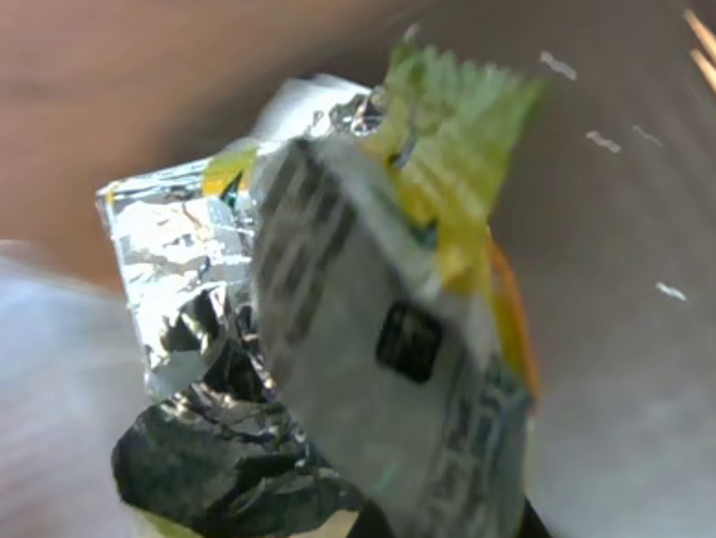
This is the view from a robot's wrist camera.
[request] What's nearer the camera in this picture, the spot at pixel column 656, row 301 or the spot at pixel column 127, row 11? Answer in a sentence.
[reply] The spot at pixel column 656, row 301 is nearer.
[request] What's the camera depth reading for the spot at pixel column 518, row 74 in inches? Answer in a sentence.
[reply] That's 11.0 inches.
[request] Can you tell if the spot at pixel column 157, row 91 is closer to the camera than the spot at pixel column 582, row 192? (yes/no)
[reply] No.
[request] What distance separates the spot at pixel column 91, row 34 from the camera in inches? Tell me briefly.
[reply] Approximately 14.3 inches.
[request] Compute the depth of the spot at pixel column 260, row 65 in camera coordinates. Answer in inches. Tell me briefly.
[reply] About 12.9 inches from the camera.
